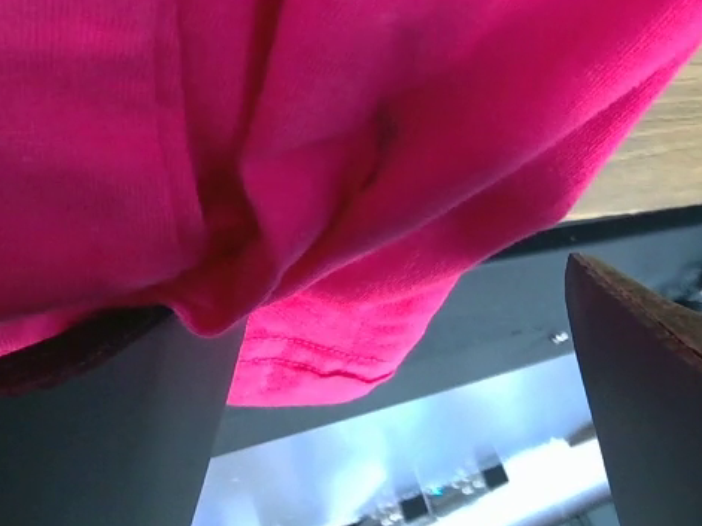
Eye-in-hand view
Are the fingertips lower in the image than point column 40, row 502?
no
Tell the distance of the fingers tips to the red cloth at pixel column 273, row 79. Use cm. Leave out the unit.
8
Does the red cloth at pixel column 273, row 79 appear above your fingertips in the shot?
yes
